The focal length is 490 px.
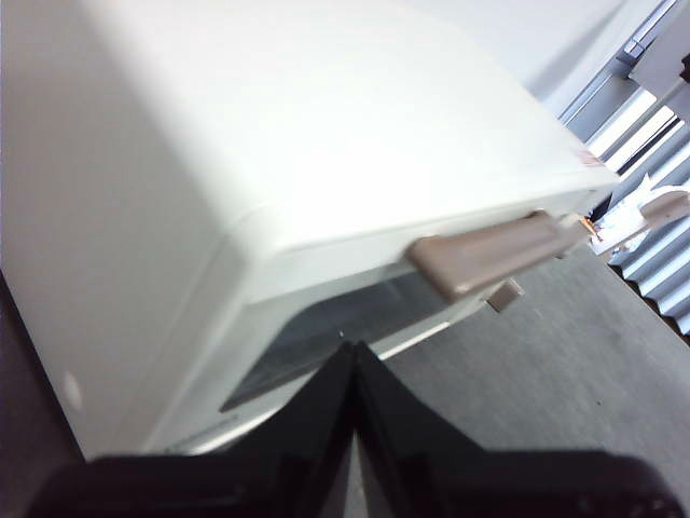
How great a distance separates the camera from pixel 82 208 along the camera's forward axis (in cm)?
18.3

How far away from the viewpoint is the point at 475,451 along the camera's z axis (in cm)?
7.7

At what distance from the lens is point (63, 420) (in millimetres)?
265

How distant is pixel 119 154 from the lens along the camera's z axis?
0.516ft

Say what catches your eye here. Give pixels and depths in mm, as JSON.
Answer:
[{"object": "handle", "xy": [491, 257], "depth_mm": 214}]

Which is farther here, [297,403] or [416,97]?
[416,97]

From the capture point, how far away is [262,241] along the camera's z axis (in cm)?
12.8

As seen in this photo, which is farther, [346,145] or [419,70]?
[419,70]

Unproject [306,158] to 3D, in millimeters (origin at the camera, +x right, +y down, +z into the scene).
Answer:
(-15, -34, 163)

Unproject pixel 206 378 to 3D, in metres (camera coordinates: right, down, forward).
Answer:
(-0.051, 0.042, 0.172)

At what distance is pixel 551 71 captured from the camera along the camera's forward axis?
1178 mm

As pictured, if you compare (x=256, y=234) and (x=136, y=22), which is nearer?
(x=256, y=234)

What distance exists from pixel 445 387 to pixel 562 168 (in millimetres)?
215

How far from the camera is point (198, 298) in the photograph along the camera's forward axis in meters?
0.142

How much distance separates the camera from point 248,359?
18.8 centimetres

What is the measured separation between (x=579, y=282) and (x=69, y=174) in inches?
28.56

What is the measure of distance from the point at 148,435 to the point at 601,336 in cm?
63.0

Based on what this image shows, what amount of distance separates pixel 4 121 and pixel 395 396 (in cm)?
22.8
